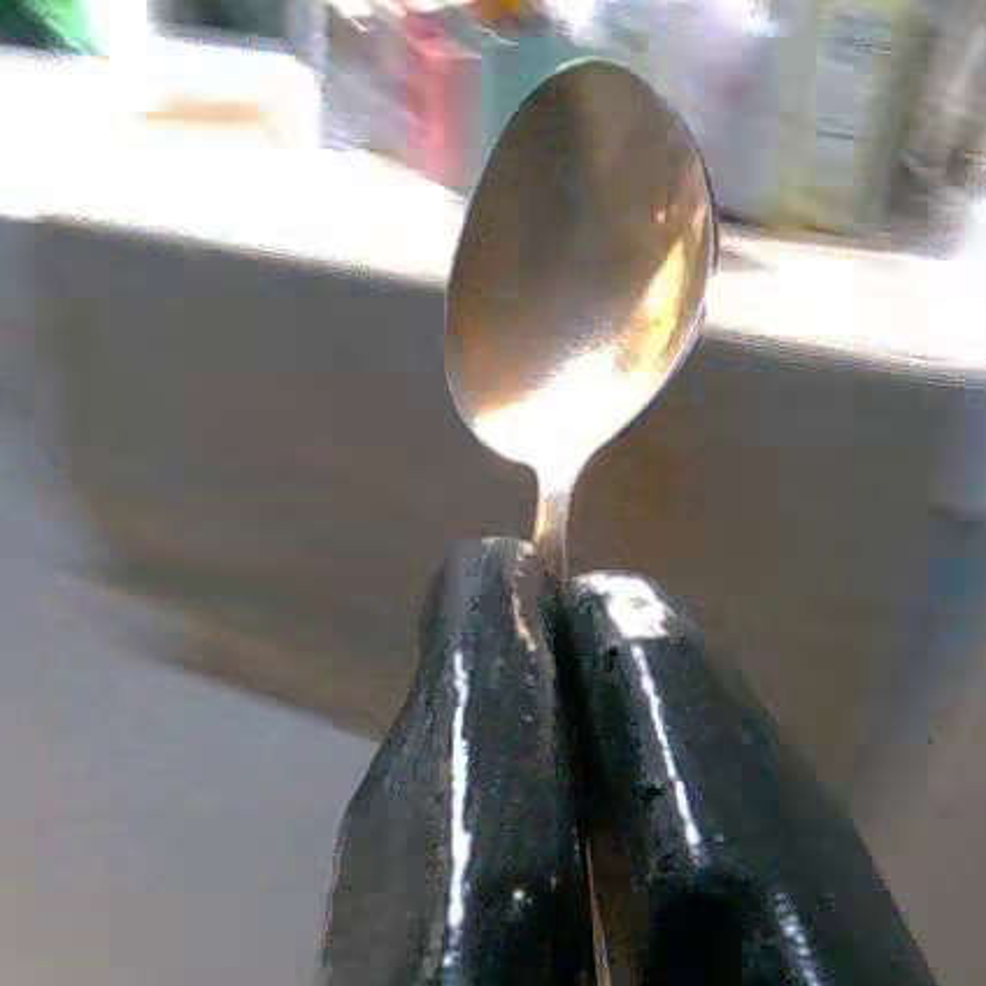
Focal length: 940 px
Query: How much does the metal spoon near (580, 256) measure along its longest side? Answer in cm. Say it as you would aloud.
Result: Five centimetres.
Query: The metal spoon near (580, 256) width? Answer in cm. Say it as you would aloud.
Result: Four centimetres.
